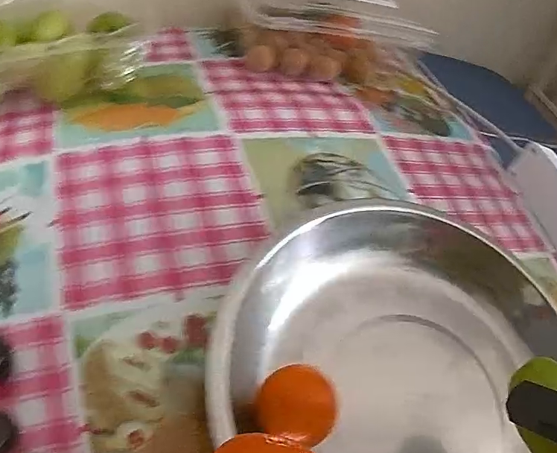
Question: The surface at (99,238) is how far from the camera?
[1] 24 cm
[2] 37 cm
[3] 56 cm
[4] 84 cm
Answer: [1] 24 cm

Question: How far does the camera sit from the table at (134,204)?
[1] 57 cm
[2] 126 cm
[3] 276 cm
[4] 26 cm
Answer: [4] 26 cm

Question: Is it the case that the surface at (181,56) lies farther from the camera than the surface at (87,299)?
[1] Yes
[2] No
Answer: [1] Yes

